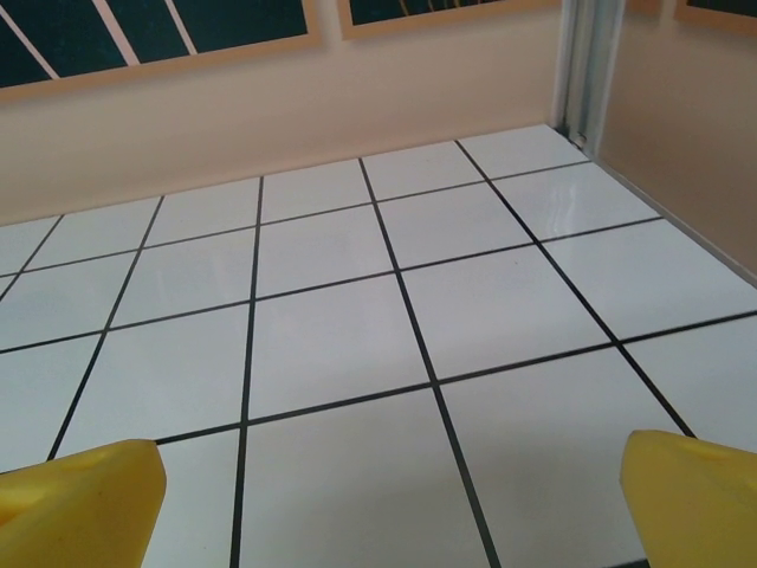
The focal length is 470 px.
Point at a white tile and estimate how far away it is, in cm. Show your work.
Pixel: (353, 485)
Endpoints: (246, 479), (459, 479)
Size in the image = 459 - 246 = 213 px
Actual size ~ 9.7 cm
Distance = focal length * actual size / size in the image = 470 * 9.7 / 213 = 21.4 cm
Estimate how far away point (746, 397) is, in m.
0.214
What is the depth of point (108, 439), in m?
0.241
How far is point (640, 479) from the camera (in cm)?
8.5
